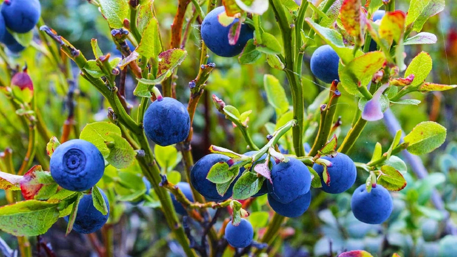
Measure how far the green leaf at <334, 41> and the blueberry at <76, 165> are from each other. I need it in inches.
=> Best guess: 1.6 inches.
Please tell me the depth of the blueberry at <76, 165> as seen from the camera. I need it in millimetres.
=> Its depth is about 88 millimetres.
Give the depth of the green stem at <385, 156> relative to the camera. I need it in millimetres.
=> Approximately 107 millimetres.
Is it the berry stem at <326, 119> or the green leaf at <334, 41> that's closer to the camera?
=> I'd say the green leaf.
